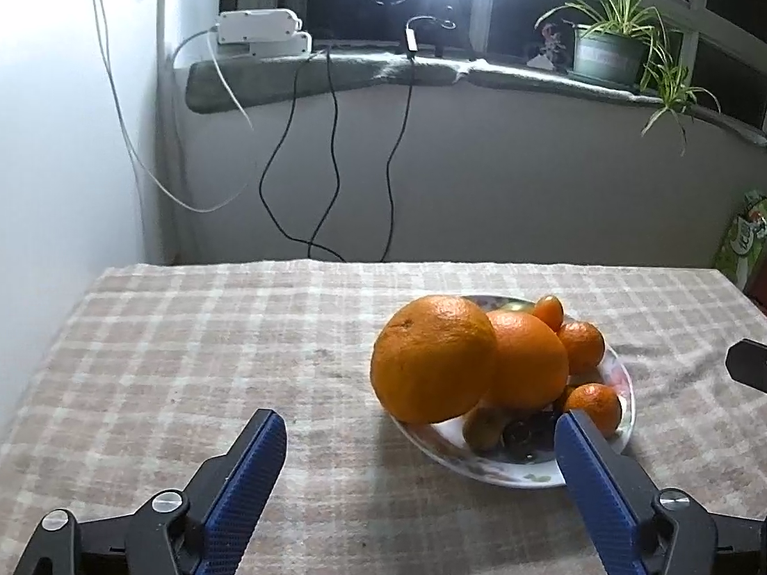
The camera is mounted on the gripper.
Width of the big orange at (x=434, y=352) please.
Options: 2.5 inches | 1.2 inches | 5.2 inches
2.5 inches
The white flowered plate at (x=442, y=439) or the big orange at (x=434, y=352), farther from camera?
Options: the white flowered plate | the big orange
the white flowered plate
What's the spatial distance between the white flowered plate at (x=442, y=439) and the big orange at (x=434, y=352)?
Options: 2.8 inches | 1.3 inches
2.8 inches
